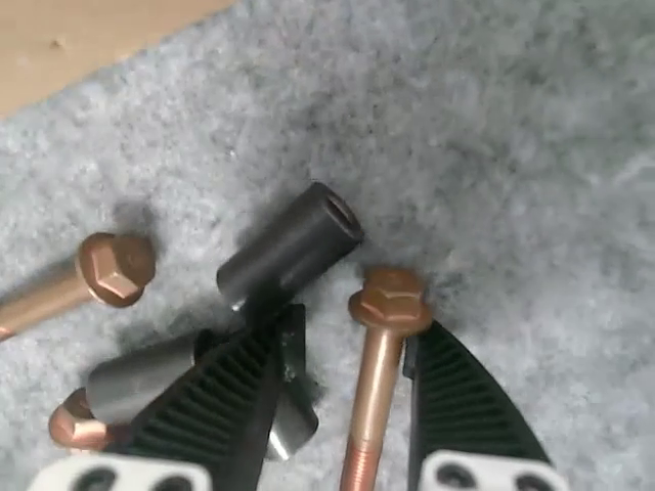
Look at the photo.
**Let me know the depth of the copper bolt at pixel (378,369).
(1) 11.6 centimeters
(2) 7.2 centimeters**
(1)

**Is the black sleeve at pixel (292,247) out past 20 centimeters from the camera?
(1) Yes
(2) No**
(2)

**Distance from the copper bolt at pixel (378,369) to the black sleeve at pixel (292,247)?
(1) 2.2 centimeters
(2) 3.8 centimeters**
(2)

**What is the true 3D distance from the surface at (146,94) to the surface at (366,416)?
(1) 16.1 centimeters
(2) 10.1 centimeters**
(2)

**Estimate the distance between the camera and the surface at (125,255).
(1) 11.6 centimeters
(2) 17.6 centimeters**
(1)

